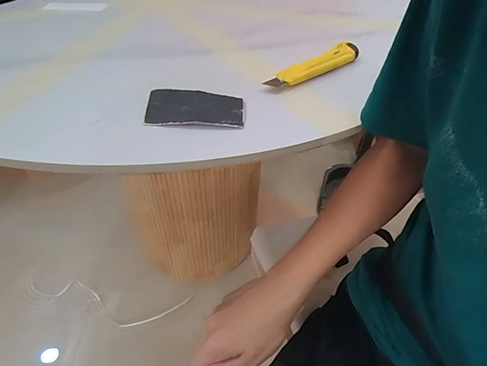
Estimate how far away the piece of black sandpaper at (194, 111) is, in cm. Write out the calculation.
Opposite edges: (146, 107), (245, 110)
Physical size ≈ 10.4 cm
Size in pixels = √((245 - 146)² + (110 - 107)²) = 99 px
Focal length ≈ 330 px
Depth = focal length × physical size / size in pixels = 330 × 10.4 / 99 = 34.7 cm
